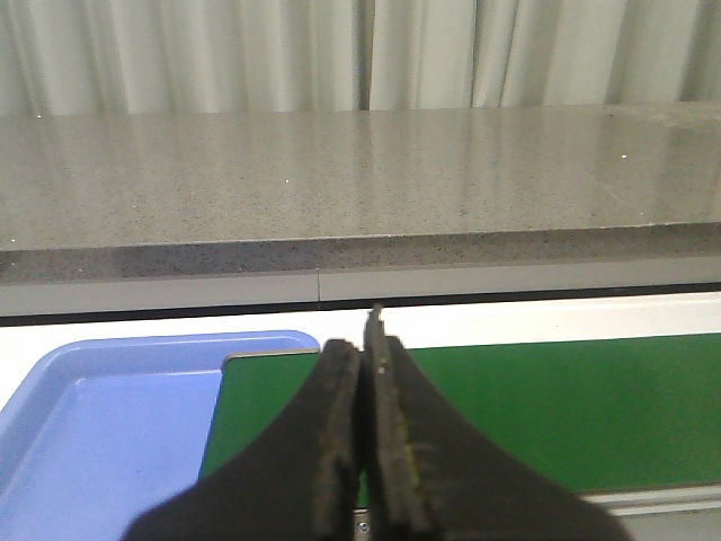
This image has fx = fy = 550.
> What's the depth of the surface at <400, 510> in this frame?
Approximately 6.8 cm
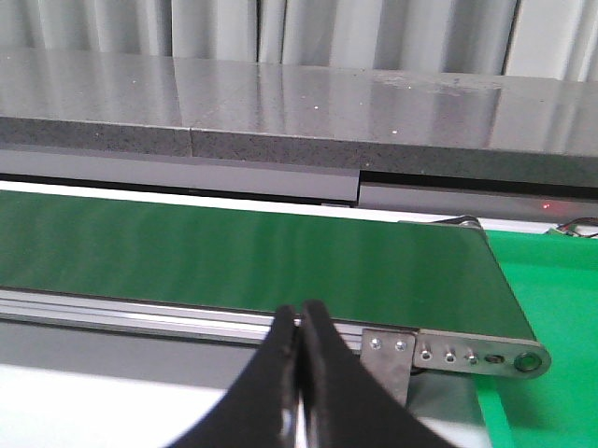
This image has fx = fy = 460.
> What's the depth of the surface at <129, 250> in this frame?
Approximately 36.9 cm
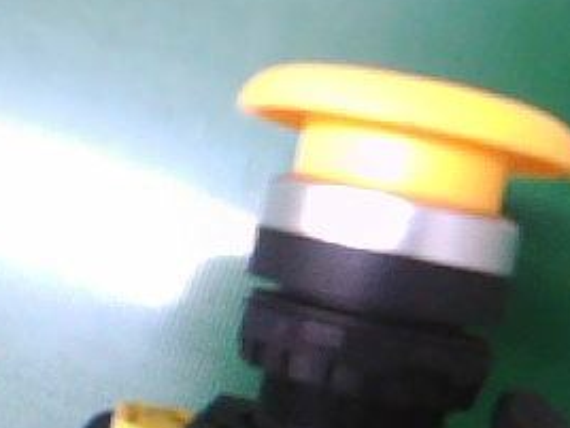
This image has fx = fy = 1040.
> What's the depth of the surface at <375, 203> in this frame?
Approximately 10.4 cm
